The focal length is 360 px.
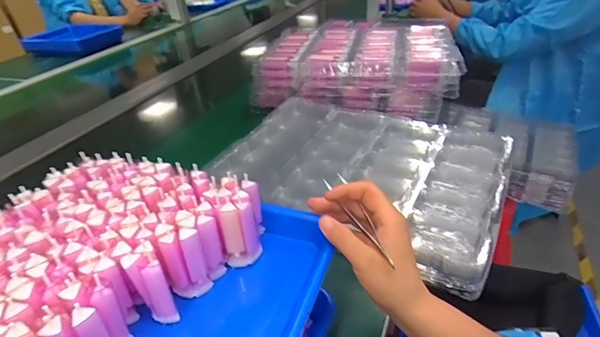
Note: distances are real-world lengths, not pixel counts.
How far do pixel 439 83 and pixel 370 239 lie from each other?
502 millimetres

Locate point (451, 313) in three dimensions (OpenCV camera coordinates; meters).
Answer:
(0.131, 0.126, 0.313)

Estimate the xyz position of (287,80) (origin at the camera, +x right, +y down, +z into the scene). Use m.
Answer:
(-0.026, -0.190, 0.776)

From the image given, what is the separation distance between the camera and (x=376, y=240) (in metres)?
0.307

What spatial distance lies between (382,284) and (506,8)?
161.9cm

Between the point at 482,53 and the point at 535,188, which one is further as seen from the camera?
the point at 482,53

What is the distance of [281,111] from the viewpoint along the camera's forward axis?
71.2 cm

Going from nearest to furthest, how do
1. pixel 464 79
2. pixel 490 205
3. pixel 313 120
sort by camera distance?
pixel 490 205 < pixel 313 120 < pixel 464 79

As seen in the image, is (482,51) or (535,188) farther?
(482,51)

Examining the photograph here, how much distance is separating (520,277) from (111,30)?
5.696 ft

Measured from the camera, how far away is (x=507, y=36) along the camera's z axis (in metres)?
1.148

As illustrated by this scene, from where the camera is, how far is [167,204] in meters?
0.330

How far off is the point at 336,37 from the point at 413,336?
783mm

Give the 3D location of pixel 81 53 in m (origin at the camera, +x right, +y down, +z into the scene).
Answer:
(-0.917, -0.482, 1.516)

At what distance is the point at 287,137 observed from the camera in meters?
0.649

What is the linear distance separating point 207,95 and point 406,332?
191.0 centimetres

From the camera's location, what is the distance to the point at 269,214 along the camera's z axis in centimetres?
38.4

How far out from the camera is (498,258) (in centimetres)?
137.4

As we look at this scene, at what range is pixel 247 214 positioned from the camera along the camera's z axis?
33.2 cm

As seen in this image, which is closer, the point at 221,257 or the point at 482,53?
the point at 221,257

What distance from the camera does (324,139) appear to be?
63.9 centimetres

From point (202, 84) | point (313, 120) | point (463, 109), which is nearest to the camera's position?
point (313, 120)

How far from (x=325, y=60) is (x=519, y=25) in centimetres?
77.6
